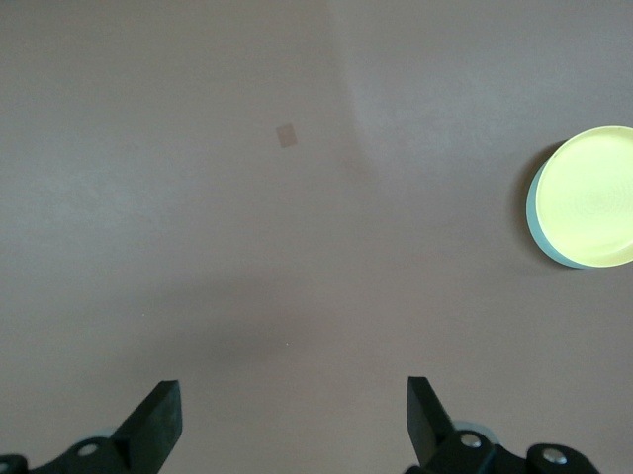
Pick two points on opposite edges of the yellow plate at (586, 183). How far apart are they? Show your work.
Physical size ≈ 18.1 cm
Edge pixels: (584, 132), (584, 265)
Size in pixels = 265 - 132 = 133 px
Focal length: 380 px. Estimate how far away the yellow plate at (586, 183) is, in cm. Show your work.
Distance from the camera = focal length * physical size / size in pixels = 380 * 18.1 / 133 = 51.7 cm
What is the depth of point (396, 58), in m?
0.523
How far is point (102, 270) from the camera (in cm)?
57.2
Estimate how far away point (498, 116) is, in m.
0.528
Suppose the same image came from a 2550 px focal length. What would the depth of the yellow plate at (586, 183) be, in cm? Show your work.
Distance from the camera = focal length * physical size / size in pixels = 2550 * 18.1 / 133 = 347.0 cm
